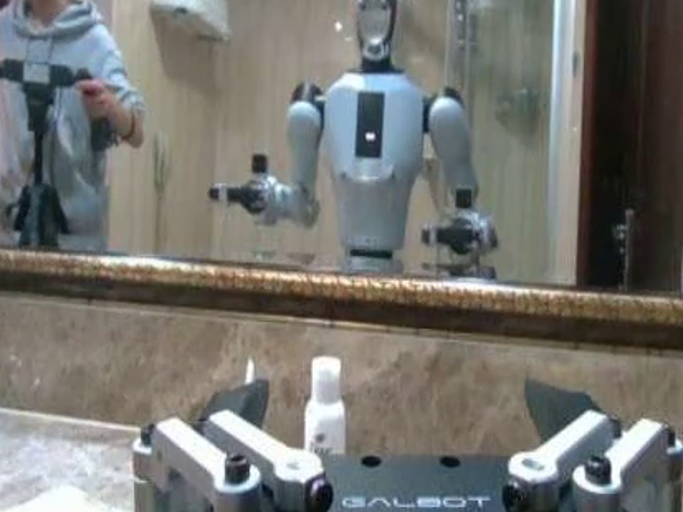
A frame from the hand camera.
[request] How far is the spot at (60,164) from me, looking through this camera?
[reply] 5.8 ft.
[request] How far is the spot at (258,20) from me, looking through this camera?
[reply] 10.6 ft.
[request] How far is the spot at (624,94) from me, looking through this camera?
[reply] 5.2 ft.
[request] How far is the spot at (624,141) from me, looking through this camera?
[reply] 5.2 ft.
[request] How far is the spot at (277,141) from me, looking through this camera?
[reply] 10.0 ft.
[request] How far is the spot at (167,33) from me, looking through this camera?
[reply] 8.9 ft.
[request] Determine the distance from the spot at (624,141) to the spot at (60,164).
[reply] 5.8 ft.
